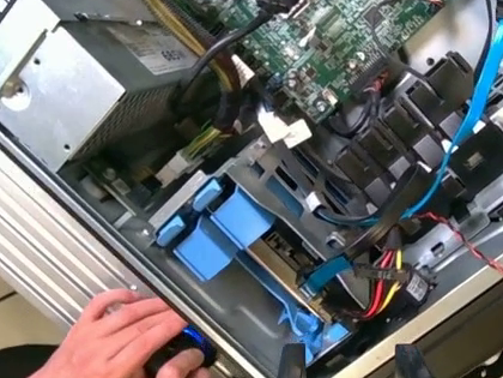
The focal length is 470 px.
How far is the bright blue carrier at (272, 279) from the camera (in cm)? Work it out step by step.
True span ≈ 11.3 cm
Opposite edges: (188, 205), (341, 340)
Span in the image = sqrt((341 - 188)^2 + (340 - 205)^2) = 204 px
Distance from the camera = focal length * true span / span in the image = 470 * 11.3 / 204 = 26.0 cm
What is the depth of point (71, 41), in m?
0.223
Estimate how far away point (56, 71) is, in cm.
22.8
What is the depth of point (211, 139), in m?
0.311
